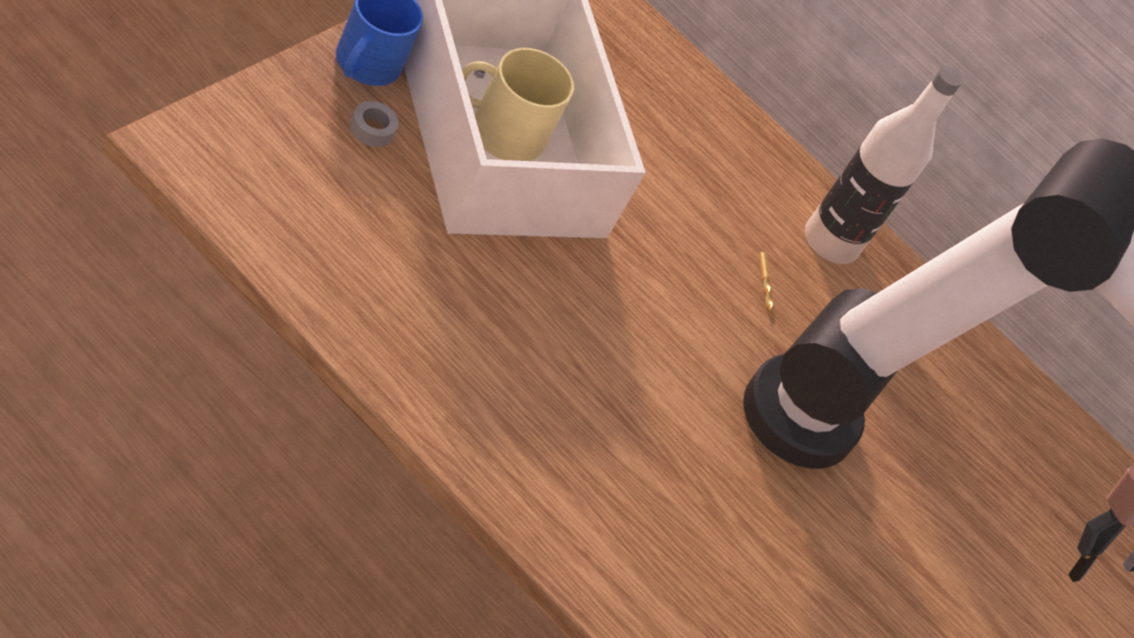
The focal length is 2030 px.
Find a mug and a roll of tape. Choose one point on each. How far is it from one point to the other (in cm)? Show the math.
Mug: at (515, 116), depth: about 232.7 cm
Roll of tape: at (377, 115), depth: about 234.4 cm
Gap in the image plane: about 16.0 cm
Depth gap = 234.4 - 232.7 = 1.7 cm
Distance = sqrt(gap in the image plane^2 + depth gap^2) = sqrt(16.0^2 + 1.7^2) = 16.1 cm
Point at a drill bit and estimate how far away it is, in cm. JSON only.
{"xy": [765, 280], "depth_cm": 241.0}
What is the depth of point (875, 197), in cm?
238.9
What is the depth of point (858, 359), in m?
2.144
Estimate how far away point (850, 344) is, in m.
2.152
